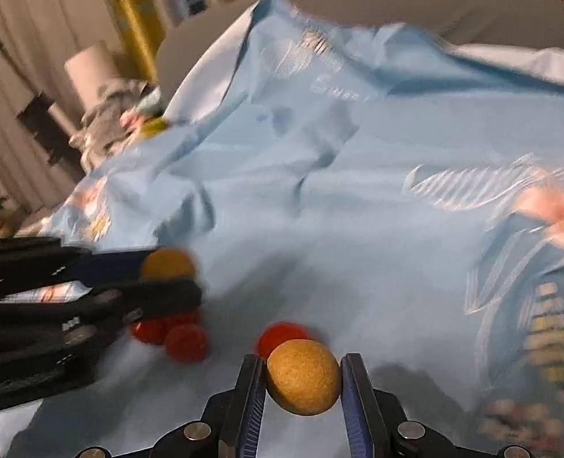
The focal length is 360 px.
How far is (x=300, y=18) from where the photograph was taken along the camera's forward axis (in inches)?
18.01

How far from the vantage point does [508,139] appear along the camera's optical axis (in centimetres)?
29.8

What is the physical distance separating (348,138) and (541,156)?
0.201 meters

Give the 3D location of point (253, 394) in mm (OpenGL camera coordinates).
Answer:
(-9, -47, -94)

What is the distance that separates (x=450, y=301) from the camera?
188mm

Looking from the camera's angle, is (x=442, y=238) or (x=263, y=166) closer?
(x=442, y=238)

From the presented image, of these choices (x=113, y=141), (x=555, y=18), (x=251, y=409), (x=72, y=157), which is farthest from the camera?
(x=72, y=157)

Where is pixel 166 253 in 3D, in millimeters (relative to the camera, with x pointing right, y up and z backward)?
(-56, -11, -166)

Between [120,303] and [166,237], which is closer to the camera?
[120,303]

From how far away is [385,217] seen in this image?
0.250m

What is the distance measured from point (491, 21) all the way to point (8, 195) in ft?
8.516

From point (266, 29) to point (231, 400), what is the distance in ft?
1.833

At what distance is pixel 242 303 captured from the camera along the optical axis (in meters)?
0.239

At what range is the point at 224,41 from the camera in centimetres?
53.6

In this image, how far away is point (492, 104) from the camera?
1.223 ft

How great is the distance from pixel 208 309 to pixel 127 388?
8.1 cm

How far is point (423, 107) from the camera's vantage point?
0.405 m
